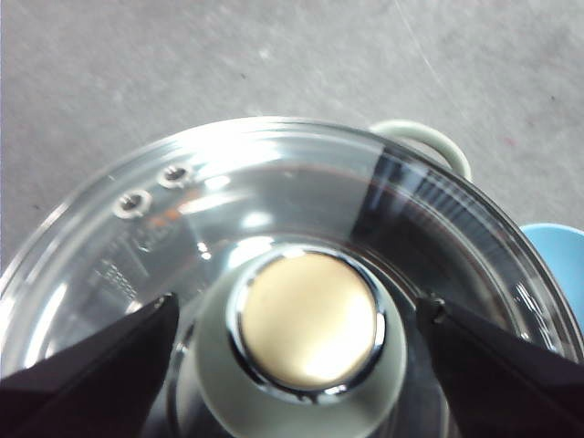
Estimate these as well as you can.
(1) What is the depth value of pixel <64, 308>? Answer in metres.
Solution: 0.186 m
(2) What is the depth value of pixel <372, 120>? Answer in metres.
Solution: 0.411 m
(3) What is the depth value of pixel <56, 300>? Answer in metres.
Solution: 0.184 m
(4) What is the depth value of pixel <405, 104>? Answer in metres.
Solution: 0.424 m
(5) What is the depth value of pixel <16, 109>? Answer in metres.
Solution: 0.395 m
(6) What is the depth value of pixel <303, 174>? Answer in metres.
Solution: 0.233 m
